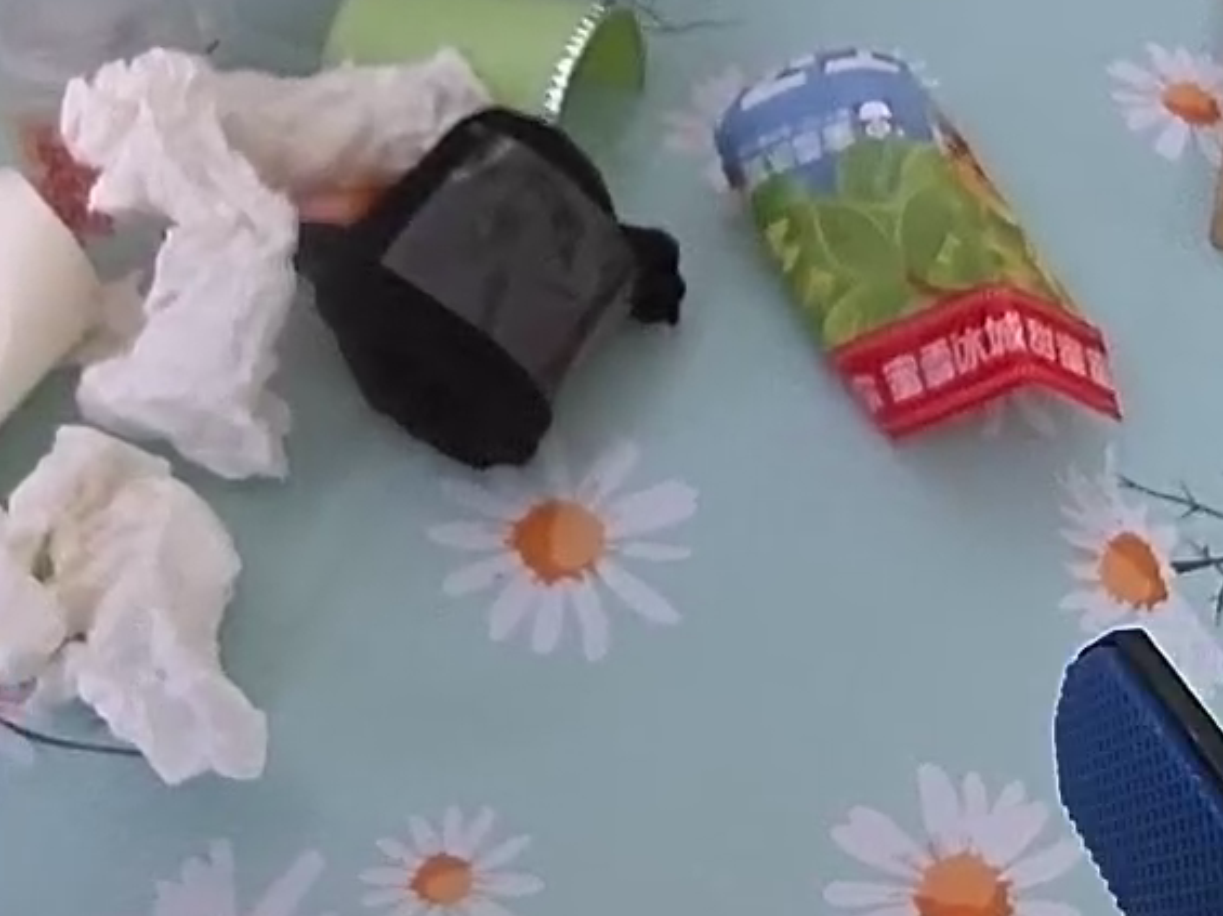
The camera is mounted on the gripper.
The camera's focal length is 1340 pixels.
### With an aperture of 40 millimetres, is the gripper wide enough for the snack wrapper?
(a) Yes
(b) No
b

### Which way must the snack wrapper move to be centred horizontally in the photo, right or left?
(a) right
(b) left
b

